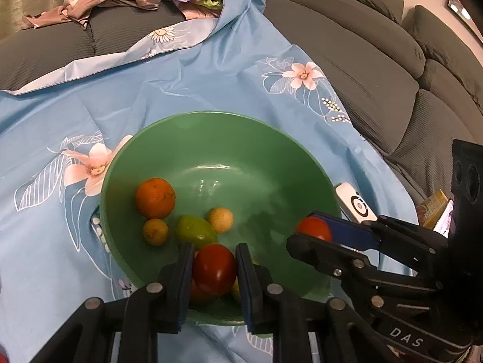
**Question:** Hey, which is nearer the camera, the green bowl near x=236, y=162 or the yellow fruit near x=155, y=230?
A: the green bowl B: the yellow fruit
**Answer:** B

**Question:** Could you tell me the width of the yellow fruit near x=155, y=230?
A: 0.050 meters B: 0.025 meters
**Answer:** B

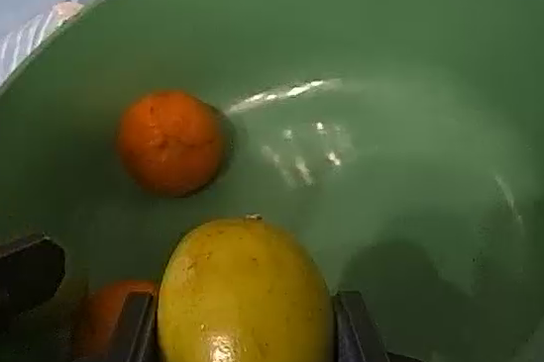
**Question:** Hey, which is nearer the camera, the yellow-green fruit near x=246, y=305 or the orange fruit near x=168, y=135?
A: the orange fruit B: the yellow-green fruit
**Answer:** B

